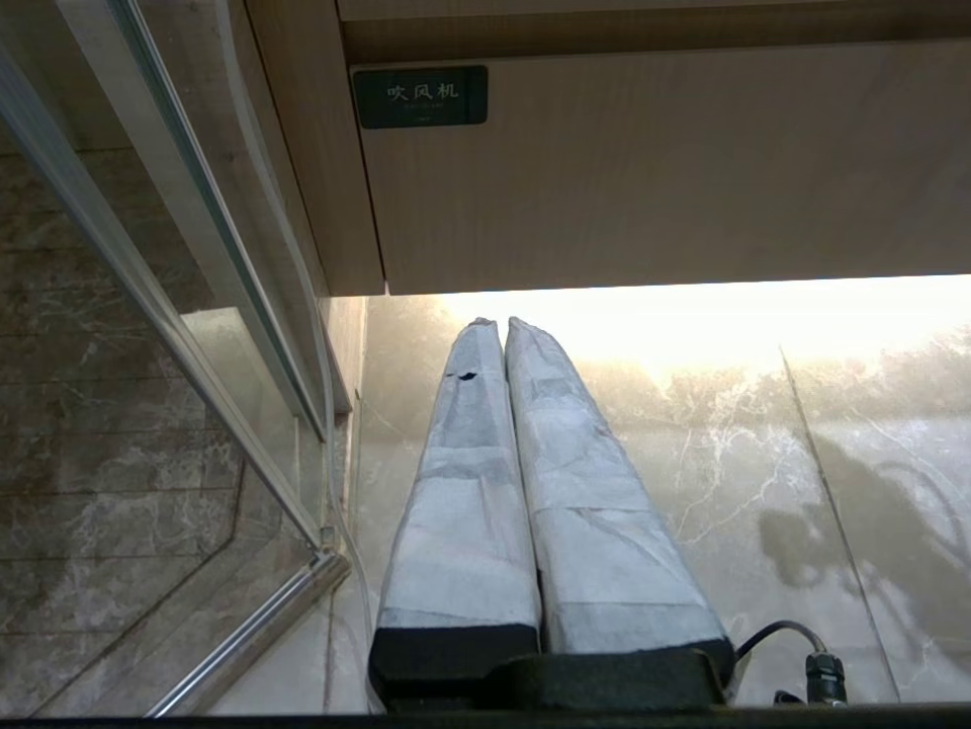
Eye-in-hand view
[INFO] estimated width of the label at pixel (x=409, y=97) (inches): 1.6
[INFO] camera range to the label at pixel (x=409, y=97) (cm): 45.9
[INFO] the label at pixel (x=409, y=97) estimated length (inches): 3.7
